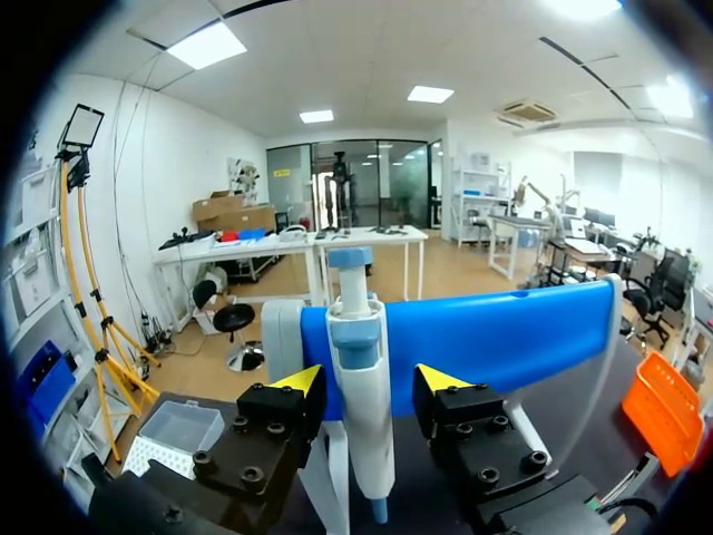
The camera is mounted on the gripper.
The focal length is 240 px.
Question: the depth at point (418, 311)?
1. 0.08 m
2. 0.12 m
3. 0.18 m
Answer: 2

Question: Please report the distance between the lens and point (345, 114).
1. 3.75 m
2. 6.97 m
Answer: 1

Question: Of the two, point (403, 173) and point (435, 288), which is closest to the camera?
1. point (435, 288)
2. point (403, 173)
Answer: 1

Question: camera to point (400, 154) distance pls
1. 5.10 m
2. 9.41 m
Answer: 1

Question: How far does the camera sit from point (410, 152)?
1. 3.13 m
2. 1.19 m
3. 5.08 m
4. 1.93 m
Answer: 3

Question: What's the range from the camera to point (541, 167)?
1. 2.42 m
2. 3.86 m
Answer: 2

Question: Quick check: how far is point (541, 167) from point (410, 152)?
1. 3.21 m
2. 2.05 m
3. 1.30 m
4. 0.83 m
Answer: 1

